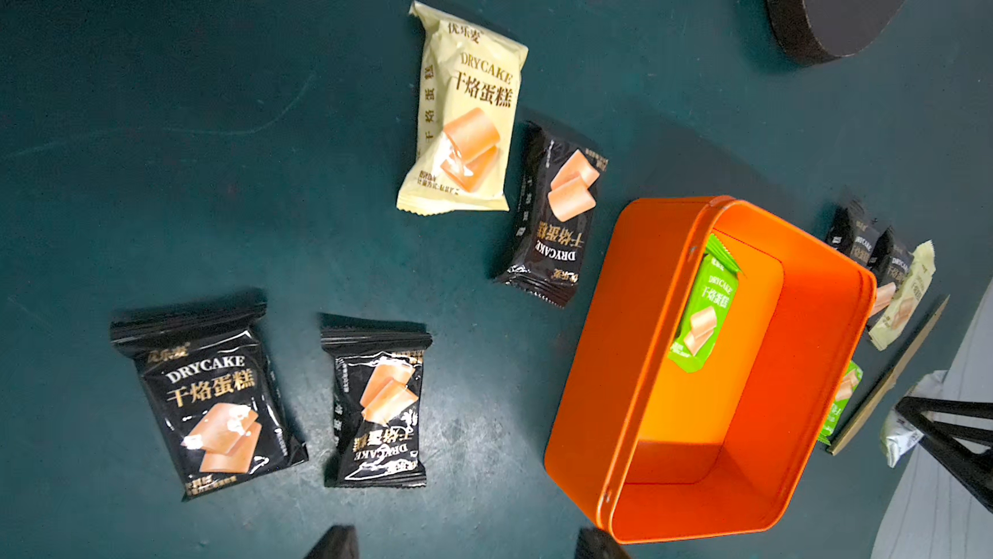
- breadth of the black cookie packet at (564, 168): 40 mm
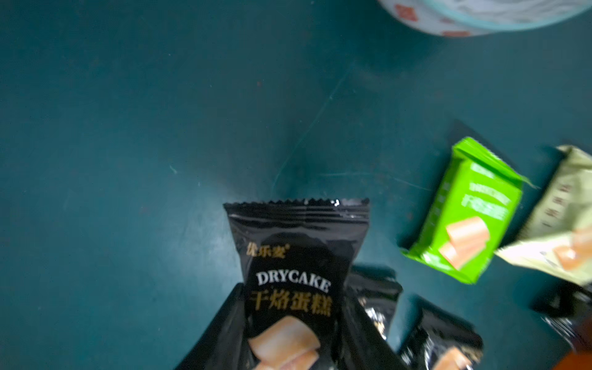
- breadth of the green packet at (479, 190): 46 mm
